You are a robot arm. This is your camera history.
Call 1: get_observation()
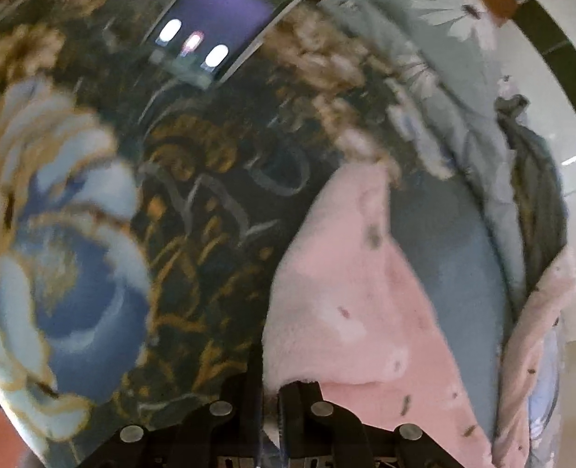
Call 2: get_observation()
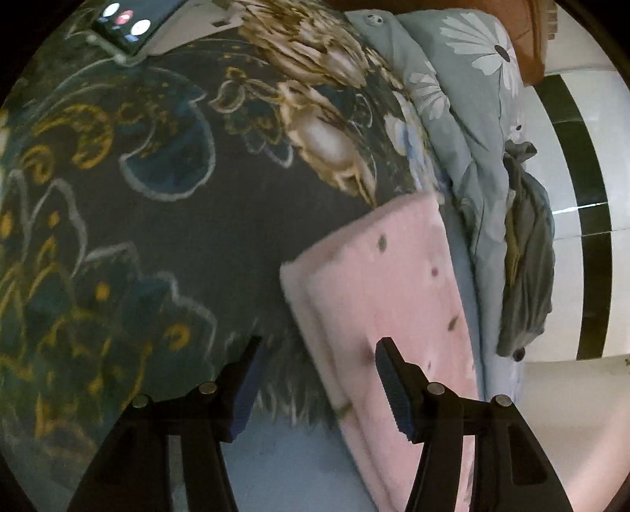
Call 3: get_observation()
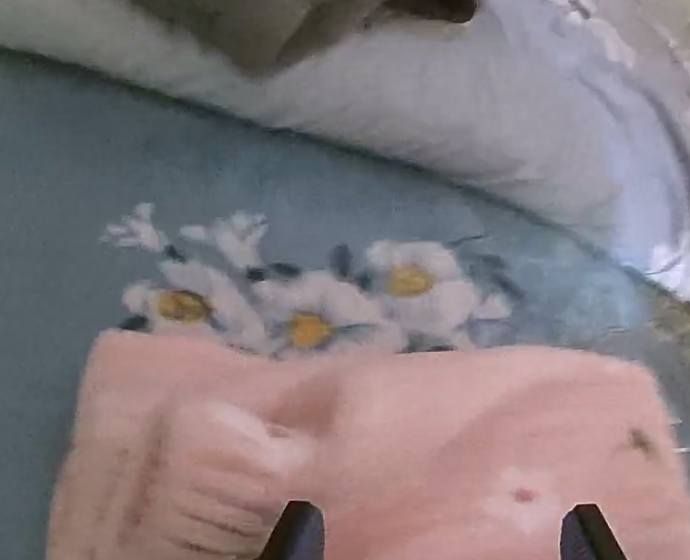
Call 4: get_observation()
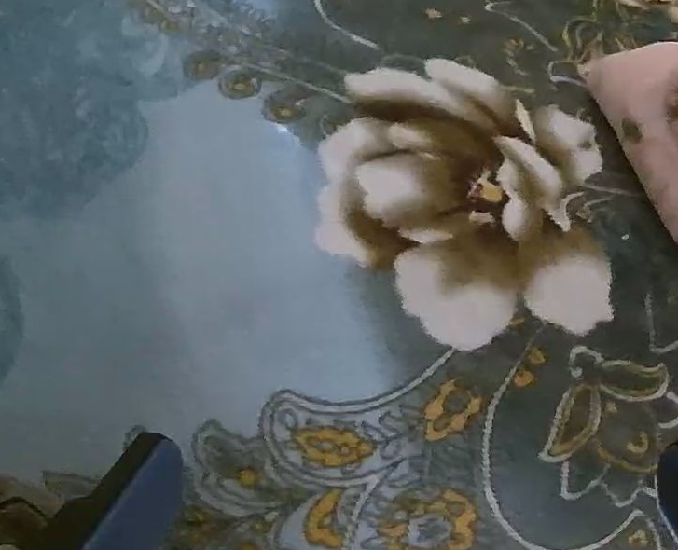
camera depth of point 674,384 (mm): 235
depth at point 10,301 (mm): 220
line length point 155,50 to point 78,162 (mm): 78
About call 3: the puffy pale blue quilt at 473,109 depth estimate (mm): 369
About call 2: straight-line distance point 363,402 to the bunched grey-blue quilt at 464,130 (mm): 431
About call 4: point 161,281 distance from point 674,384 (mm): 238
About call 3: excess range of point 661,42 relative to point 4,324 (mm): 659
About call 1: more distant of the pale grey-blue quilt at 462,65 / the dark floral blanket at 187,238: pale grey-blue quilt
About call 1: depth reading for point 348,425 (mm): 65
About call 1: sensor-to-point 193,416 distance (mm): 66
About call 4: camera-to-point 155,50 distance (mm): 284
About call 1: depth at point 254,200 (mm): 180
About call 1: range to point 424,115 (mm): 445
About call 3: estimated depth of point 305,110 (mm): 329
